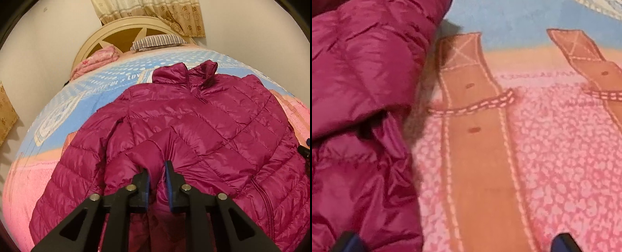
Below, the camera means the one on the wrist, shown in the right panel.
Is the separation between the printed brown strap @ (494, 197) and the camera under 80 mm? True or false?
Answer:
False
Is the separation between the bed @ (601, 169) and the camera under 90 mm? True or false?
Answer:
False
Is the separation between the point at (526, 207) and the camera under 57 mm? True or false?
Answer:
False
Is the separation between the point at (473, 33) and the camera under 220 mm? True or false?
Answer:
False
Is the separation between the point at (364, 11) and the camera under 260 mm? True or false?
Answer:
True
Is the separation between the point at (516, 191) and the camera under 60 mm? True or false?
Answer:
False
